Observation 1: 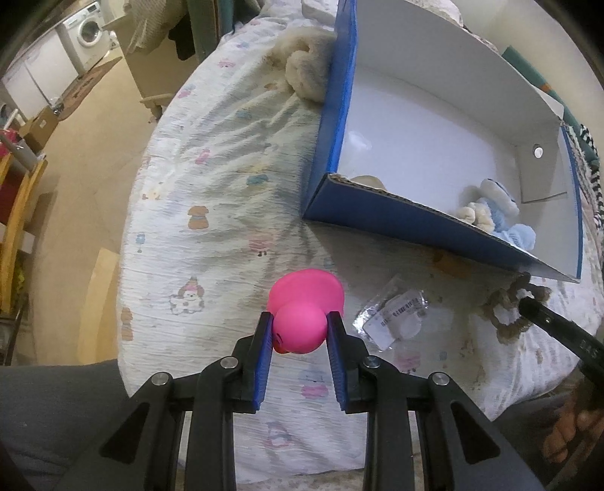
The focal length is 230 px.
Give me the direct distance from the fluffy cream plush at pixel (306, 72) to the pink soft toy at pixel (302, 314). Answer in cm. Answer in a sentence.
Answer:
The direct distance between the fluffy cream plush at pixel (306, 72) and the pink soft toy at pixel (302, 314) works out to 25.0 cm.
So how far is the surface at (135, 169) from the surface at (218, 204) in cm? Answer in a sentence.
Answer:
The Euclidean distance from the surface at (135, 169) to the surface at (218, 204) measures 81.8 cm.
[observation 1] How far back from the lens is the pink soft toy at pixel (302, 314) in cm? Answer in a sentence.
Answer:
In camera coordinates, the pink soft toy at pixel (302, 314) has a depth of 10.8 cm.
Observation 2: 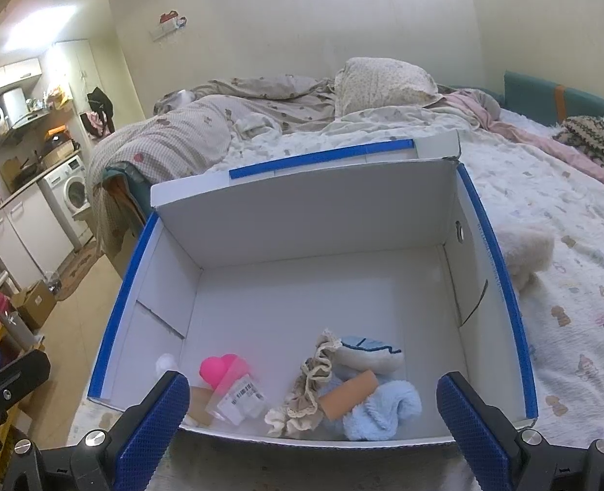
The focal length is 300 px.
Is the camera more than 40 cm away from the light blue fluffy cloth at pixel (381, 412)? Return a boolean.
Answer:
False
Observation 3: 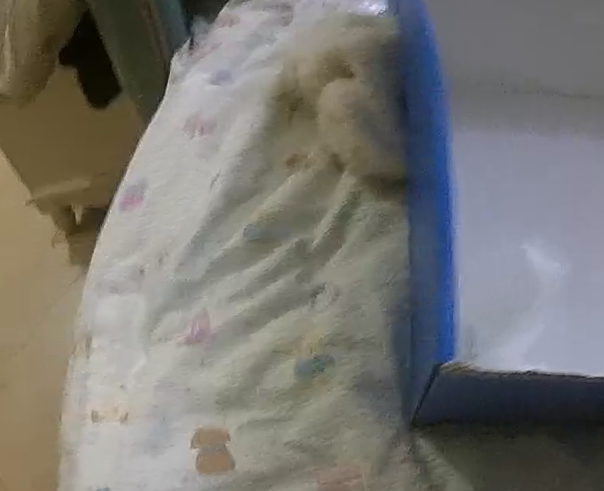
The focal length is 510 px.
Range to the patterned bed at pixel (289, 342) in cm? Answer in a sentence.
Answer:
In this image, the depth of the patterned bed at pixel (289, 342) is roughly 24.9 cm.
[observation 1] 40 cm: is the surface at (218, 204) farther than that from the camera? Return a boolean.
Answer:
False
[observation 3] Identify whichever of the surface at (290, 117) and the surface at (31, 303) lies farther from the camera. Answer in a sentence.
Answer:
Ranking the surface at (290, 117) and the surface at (31, 303) by depth, the farther comes out as the surface at (31, 303).
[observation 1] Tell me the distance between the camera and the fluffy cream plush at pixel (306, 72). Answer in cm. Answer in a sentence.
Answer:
The scene depth at the fluffy cream plush at pixel (306, 72) is 19.9 cm.
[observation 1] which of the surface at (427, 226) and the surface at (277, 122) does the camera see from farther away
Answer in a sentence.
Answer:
Between the surface at (427, 226) and the surface at (277, 122), the more distant from the lens is the surface at (277, 122).
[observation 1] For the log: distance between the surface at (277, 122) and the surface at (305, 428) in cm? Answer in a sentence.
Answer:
The 3D distance between the surface at (277, 122) and the surface at (305, 428) comes to 29.9 cm.
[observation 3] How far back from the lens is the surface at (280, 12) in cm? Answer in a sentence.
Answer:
By my estimate, the surface at (280, 12) is 49.2 cm from the camera.
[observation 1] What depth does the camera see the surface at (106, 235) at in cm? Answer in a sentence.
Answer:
In camera coordinates, the surface at (106, 235) has a depth of 62.9 cm.
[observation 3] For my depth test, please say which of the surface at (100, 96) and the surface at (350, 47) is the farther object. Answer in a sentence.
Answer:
Of the surface at (100, 96) and the surface at (350, 47), the more distant from the viewpoint is the surface at (100, 96).
